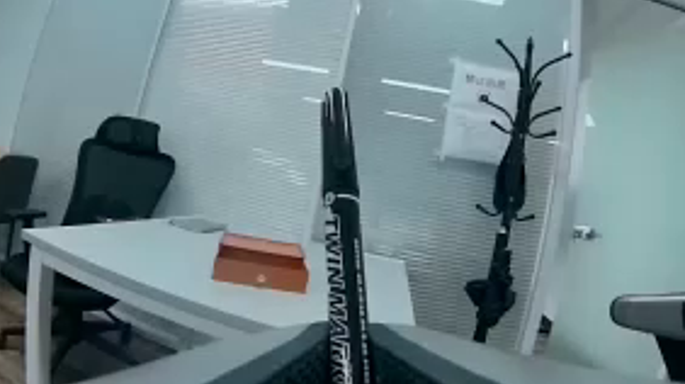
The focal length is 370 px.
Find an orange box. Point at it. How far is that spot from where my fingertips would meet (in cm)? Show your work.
Where the fingertips would meet: pixel (372, 313), depth ≈ 11.0 cm
Orange box: pixel (248, 251), depth ≈ 99.0 cm
Ahead = object depth − fingertip depth = 99.0 − 11.0 = 88.0 cm
Right of the fingertips ≈ -28.5 cm
Down from the fingertips ≈ 24.6 cm
Distance = √(ahead² + right² + down²) = √(88.0² + (-28.5)² + 24.6²) = 95.7 cm
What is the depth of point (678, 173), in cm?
157.1
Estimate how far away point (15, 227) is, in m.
1.847
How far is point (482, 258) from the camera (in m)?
1.607
